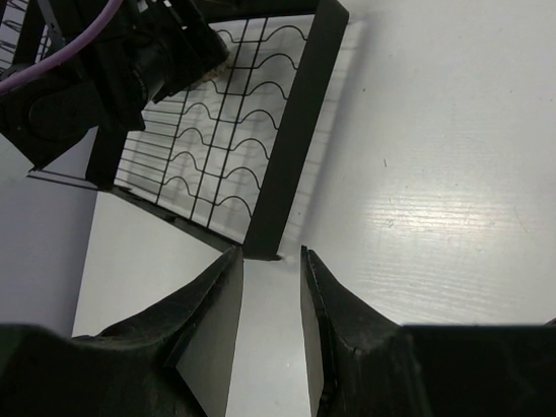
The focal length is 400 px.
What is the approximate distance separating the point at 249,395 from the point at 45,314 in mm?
509

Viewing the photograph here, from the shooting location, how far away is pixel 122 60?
0.337m

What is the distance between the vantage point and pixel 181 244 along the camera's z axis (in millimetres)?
574

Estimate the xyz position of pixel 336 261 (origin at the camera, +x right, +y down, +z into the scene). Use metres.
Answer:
(0.059, 0.053, 0.402)

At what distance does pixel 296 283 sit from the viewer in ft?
1.410

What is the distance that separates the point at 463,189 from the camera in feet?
1.094

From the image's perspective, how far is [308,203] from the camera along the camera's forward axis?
43.7cm

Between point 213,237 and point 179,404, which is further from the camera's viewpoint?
point 213,237

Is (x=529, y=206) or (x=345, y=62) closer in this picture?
(x=529, y=206)

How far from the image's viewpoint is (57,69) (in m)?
0.313

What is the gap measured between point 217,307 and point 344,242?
0.313m

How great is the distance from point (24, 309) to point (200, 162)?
46.9cm

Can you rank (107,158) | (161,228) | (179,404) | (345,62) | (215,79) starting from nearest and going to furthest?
1. (179,404)
2. (345,62)
3. (215,79)
4. (161,228)
5. (107,158)

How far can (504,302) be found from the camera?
30.0 cm

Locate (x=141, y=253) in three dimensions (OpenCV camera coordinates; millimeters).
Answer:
(-217, 71, 637)

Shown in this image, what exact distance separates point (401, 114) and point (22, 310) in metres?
0.730

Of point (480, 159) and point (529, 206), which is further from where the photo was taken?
point (480, 159)

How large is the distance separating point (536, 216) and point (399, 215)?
10.9 centimetres

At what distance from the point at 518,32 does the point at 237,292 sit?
333 millimetres

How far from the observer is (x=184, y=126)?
59.1 cm

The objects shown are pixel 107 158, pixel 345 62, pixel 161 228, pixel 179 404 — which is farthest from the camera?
pixel 107 158

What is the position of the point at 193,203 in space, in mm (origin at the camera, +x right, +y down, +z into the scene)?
(-115, -7, 544)

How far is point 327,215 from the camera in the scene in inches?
16.49
